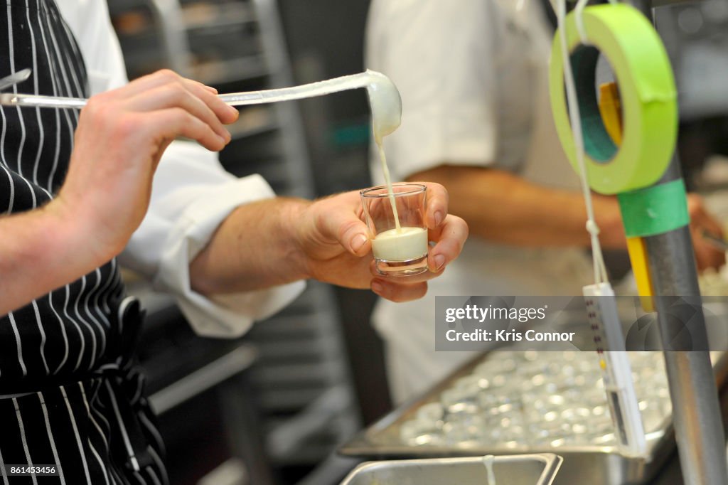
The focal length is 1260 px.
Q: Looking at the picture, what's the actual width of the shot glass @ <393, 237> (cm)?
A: 4.1 cm
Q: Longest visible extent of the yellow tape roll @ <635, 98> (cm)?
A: 11.4 cm
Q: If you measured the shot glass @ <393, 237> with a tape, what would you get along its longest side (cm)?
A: 6.6 cm
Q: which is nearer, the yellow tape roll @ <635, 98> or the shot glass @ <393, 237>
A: The yellow tape roll
